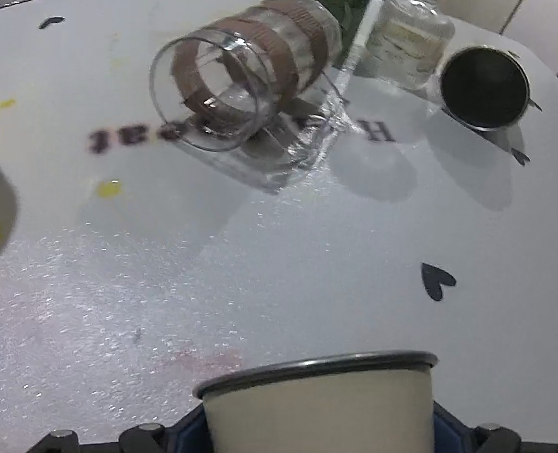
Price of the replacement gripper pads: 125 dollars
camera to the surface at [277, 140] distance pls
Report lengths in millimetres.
It's 261mm away.
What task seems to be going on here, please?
Picking up or placing a cup
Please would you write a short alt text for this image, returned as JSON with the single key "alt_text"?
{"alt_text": "Wrist-camera view of a cream cup with a metallic rim in a gripper, over a white surface with glass containers and dark heart shapes"}
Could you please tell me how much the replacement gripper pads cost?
125 dollars
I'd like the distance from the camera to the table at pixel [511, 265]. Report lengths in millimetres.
I'd say 238mm.
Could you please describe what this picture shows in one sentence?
A gripper holds a cream cup with a metallic rim above a white surface decorated with dark hearts and letters, with a clear glass vessel with brown bands, a small glass jar and another dark-mouthed container towards the back.
